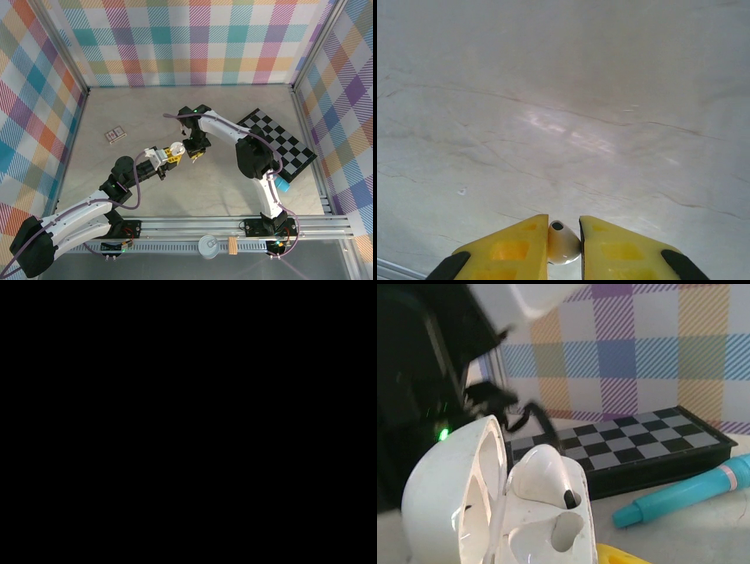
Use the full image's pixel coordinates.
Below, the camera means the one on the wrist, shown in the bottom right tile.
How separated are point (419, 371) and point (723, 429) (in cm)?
70.5

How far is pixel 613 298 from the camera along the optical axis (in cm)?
72.0

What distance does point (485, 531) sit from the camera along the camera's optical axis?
6.9 cm

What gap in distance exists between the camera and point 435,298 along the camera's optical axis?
0.140 metres

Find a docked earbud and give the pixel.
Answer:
(542, 472)

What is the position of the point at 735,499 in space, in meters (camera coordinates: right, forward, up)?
(0.235, 0.467, -0.103)

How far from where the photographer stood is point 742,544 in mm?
394

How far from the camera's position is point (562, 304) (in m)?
0.779

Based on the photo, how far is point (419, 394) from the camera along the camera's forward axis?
0.147m

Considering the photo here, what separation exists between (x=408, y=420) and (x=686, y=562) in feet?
1.146

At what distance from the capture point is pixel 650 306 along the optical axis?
694 mm

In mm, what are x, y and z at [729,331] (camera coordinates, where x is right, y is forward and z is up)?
(307, 647, 170)

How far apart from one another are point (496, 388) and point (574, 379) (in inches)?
26.04

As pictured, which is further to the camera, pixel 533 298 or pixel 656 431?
pixel 656 431

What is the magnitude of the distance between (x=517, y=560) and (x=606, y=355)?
0.745 meters

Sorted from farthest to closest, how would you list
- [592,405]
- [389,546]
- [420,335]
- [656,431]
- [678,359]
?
1. [592,405]
2. [678,359]
3. [656,431]
4. [389,546]
5. [420,335]

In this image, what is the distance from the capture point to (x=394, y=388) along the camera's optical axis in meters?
0.142

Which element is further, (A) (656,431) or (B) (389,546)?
(A) (656,431)
